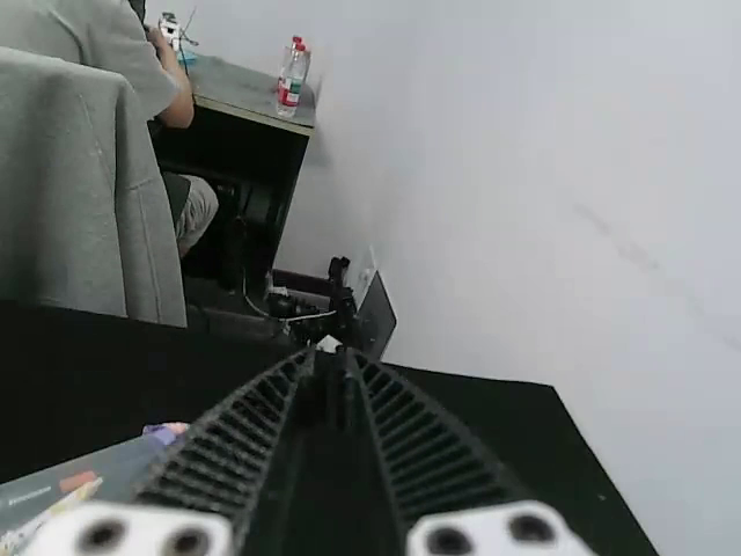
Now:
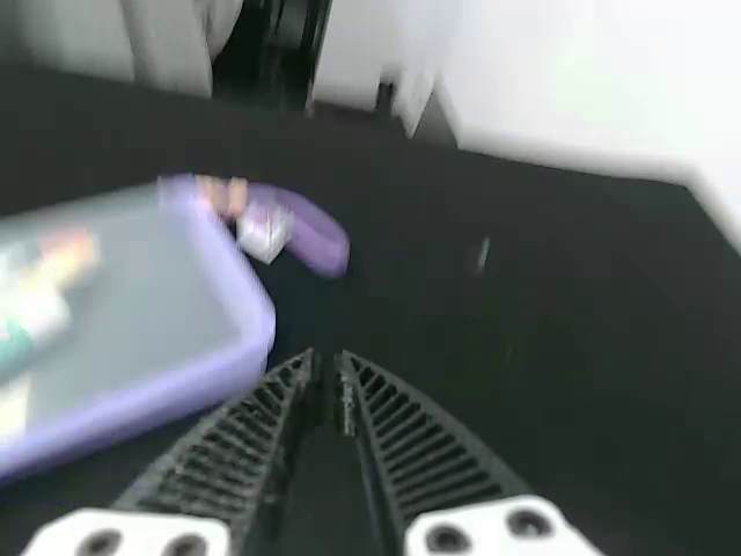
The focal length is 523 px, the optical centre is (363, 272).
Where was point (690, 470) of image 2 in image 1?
out of view
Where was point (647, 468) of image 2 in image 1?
out of view
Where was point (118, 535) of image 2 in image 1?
on the gripper
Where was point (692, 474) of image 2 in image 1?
out of view
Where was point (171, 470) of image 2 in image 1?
on the gripper
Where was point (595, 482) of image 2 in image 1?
out of view
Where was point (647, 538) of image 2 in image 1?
out of view
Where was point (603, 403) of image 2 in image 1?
out of view
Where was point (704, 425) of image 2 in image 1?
out of view
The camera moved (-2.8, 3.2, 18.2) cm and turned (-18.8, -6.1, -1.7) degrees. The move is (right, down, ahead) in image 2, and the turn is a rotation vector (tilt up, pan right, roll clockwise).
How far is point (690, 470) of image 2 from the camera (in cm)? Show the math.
Same point in image 1: out of view, so can't triangulate
Estimated depth: about 30.6 cm
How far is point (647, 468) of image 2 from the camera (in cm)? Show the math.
Same point in image 1: out of view, so can't triangulate
Estimated depth: about 30.0 cm
